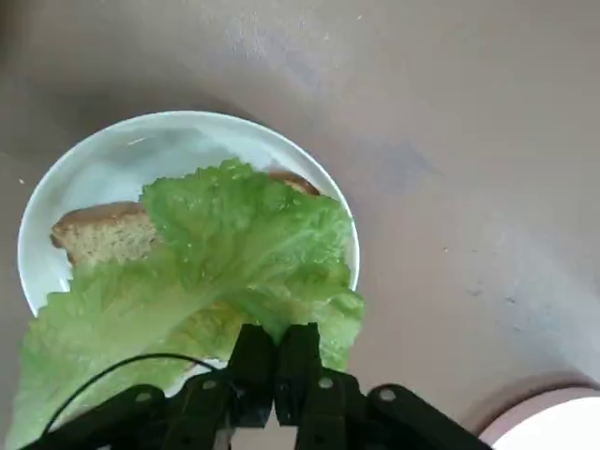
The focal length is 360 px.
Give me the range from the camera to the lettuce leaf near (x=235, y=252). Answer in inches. 6.0
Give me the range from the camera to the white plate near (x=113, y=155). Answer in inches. 7.1
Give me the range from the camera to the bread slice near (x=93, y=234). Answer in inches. 7.2
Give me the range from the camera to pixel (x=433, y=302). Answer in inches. 10.7
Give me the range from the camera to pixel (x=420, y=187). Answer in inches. 9.1
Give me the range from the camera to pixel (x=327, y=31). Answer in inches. 7.4
